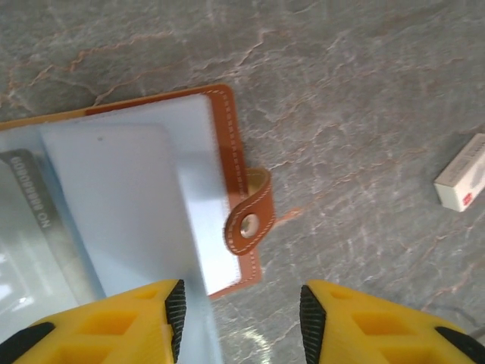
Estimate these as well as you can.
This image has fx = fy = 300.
The left/right displacement of the small white block @ (462, 182) relative to the tool tip is 16 cm right.
For alignment with the grey card @ (32, 227), the direction of travel is left.
In the tool frame, the up-or-down offset from the tool line to the grey card @ (32, 227) is 1 cm up.
